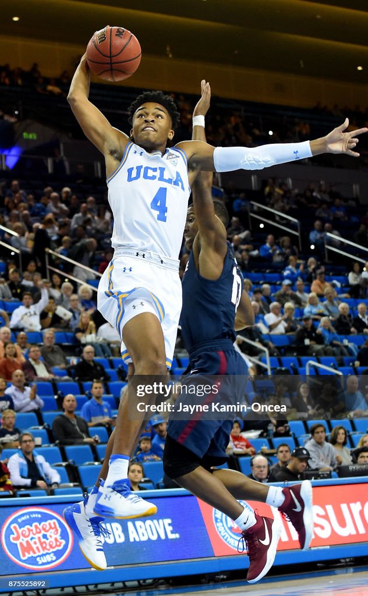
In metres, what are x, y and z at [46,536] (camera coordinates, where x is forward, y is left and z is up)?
(8.09, 1.33, -2.31)

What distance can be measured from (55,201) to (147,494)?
1141 cm

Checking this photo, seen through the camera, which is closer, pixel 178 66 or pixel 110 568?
pixel 110 568

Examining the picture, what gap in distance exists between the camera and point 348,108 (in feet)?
106

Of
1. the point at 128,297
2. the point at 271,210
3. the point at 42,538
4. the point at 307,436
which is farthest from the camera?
the point at 271,210

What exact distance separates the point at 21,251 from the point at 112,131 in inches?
445

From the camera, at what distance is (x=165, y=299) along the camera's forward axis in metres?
5.17

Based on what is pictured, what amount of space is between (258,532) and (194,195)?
7.59 feet

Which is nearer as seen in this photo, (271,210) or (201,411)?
(201,411)

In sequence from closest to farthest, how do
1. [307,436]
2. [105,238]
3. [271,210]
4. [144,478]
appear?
1. [144,478]
2. [307,436]
3. [105,238]
4. [271,210]

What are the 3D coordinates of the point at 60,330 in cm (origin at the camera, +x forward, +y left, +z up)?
(1465, 217, -57)

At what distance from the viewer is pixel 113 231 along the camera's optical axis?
541cm

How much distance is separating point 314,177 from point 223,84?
5728 millimetres

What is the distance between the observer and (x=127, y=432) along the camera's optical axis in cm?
487

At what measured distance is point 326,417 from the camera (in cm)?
1391

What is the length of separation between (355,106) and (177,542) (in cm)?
2656

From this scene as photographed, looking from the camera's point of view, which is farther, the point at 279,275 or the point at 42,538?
the point at 279,275

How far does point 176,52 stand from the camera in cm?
2998

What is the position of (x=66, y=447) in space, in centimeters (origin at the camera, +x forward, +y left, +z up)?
(1105, 155, -197)

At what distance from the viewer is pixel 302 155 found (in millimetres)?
5410

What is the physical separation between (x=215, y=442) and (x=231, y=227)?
54.8 feet

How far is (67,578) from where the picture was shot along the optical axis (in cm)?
803

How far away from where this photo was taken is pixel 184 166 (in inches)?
218
